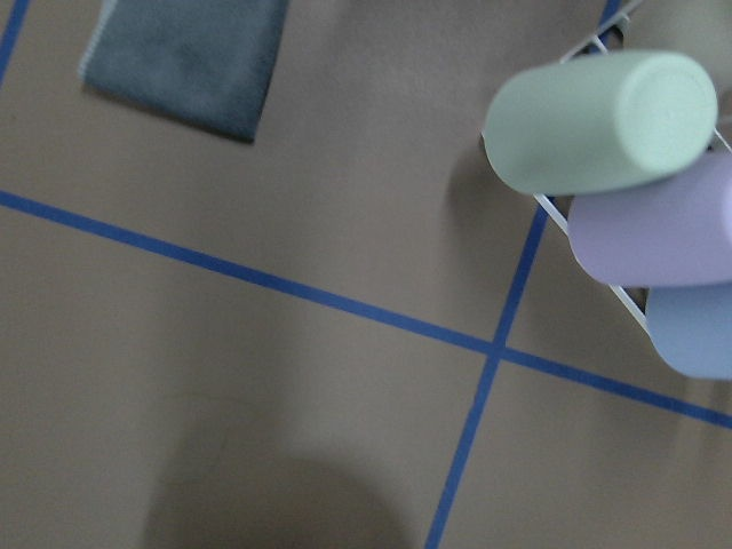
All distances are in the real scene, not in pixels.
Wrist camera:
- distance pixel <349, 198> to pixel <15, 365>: 10.4 inches
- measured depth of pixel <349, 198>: 15.0 inches
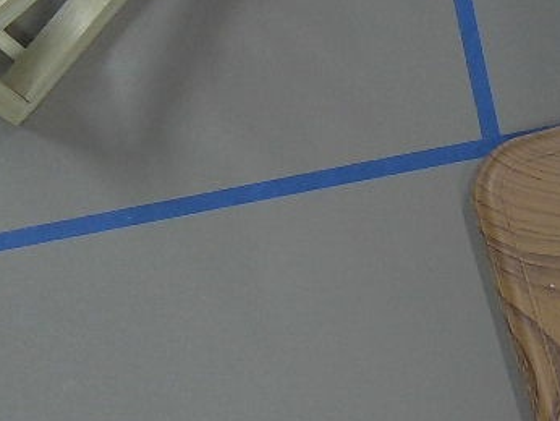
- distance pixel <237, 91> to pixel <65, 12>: 4.0 inches
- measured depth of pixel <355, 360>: 15.8 inches
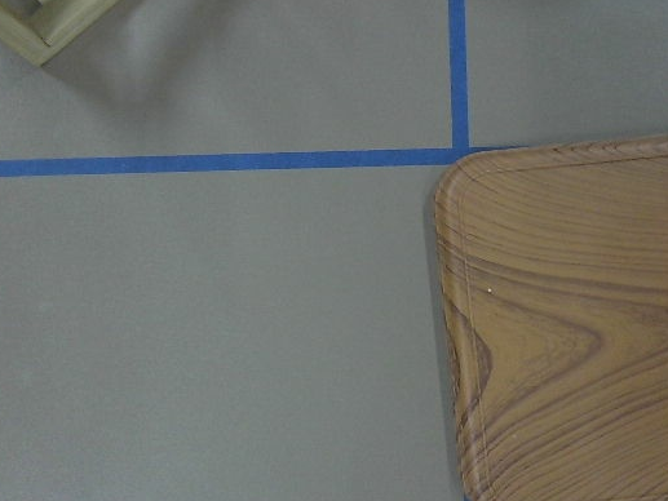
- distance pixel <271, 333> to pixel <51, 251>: 5.6 inches
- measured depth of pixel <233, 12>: 14.6 inches
